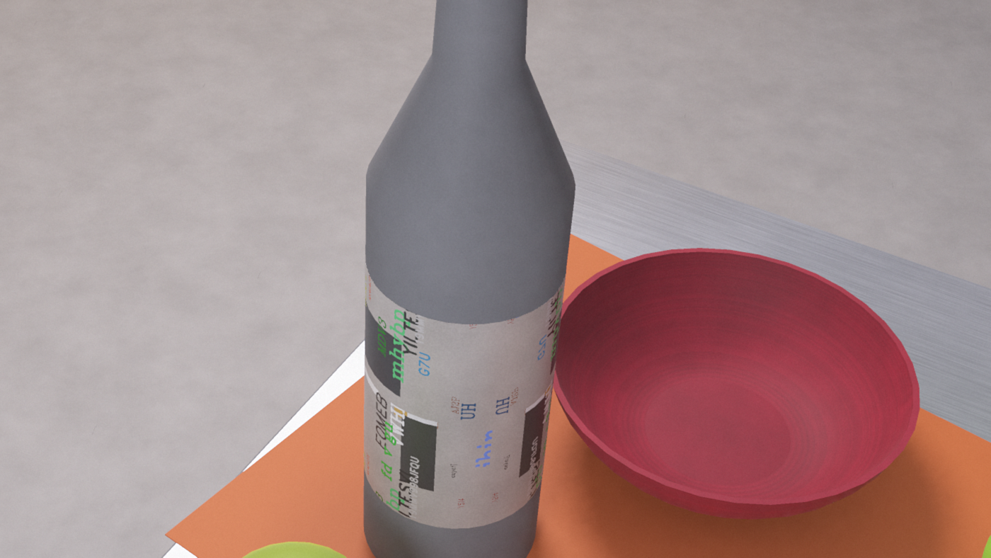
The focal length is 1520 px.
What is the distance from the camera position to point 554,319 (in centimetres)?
57.2

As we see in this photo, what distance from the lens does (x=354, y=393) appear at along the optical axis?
2.390 feet

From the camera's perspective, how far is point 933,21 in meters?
2.299

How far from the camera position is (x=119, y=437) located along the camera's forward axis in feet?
5.054

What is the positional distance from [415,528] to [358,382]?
130 mm

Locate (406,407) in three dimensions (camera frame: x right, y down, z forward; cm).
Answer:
(-3.4, 4.9, 57.9)

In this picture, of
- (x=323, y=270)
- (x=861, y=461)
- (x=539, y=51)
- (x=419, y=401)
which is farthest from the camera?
(x=539, y=51)

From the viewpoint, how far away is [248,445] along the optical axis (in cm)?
154.2

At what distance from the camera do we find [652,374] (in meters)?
0.744

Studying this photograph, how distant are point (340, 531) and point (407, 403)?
111 millimetres

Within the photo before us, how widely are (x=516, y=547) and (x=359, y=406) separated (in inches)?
4.75

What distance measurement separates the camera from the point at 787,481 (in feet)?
2.279

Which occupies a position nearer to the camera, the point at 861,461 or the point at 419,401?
the point at 419,401

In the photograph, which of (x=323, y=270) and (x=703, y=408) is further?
(x=323, y=270)

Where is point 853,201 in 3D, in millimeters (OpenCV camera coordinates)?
(453, -98, 1930)

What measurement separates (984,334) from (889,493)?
0.449 ft

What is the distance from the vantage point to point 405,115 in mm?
526

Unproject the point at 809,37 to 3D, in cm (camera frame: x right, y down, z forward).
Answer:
(46.2, -35.6, 224.1)

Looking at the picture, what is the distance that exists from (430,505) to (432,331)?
0.093m

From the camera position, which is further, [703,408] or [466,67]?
[703,408]

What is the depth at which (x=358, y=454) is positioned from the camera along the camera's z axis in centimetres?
69.8

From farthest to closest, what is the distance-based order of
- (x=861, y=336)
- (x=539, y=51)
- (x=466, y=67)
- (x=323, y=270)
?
(x=539, y=51)
(x=323, y=270)
(x=861, y=336)
(x=466, y=67)

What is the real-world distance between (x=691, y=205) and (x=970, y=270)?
107.7 centimetres
